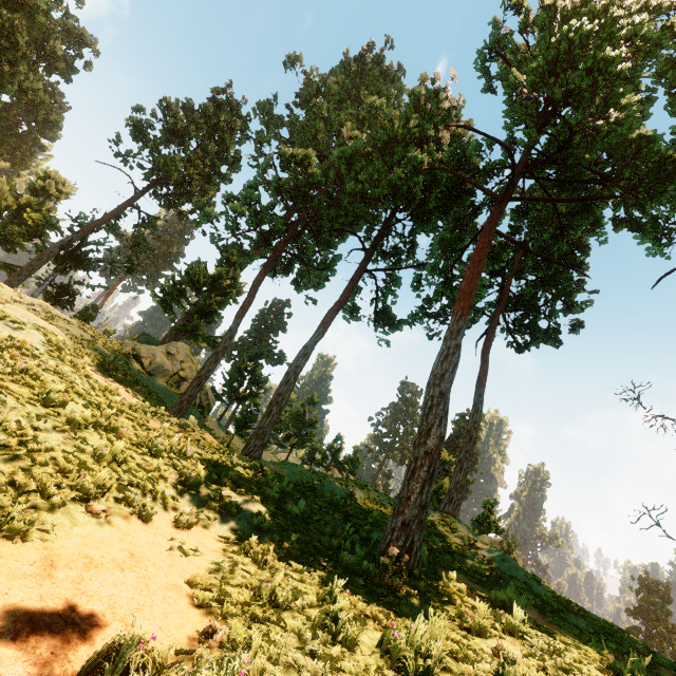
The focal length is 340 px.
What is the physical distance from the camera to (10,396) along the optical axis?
657 centimetres

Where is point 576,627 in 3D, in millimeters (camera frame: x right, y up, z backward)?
(6772, -8243, -9609)

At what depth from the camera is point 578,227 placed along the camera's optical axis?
54.9 feet

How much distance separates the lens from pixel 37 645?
9.58 ft

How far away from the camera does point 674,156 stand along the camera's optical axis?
467 inches

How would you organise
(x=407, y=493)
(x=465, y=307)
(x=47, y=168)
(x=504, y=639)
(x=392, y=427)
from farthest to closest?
(x=392, y=427)
(x=47, y=168)
(x=465, y=307)
(x=407, y=493)
(x=504, y=639)

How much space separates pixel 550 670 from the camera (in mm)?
4777

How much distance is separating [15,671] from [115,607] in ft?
4.11

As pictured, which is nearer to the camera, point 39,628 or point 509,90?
point 39,628

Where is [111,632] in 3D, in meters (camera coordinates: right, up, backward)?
(-2.31, -2.99, -3.44)

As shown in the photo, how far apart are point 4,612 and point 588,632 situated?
13.5 metres

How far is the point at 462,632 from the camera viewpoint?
5.70 metres

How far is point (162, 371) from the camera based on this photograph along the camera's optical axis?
74.4ft

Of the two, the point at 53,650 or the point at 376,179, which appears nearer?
the point at 53,650

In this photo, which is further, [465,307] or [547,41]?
[547,41]

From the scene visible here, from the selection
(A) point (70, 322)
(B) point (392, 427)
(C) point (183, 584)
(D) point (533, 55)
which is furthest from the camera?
(B) point (392, 427)

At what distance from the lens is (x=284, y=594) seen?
4789 mm

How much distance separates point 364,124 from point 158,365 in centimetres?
4063

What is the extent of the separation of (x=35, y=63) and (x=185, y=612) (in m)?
69.1

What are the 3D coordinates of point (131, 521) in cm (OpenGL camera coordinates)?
(-362, -321, -592)

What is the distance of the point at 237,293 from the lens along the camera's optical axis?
98.3 feet

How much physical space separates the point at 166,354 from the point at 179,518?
63.1ft

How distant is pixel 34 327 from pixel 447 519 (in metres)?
18.6
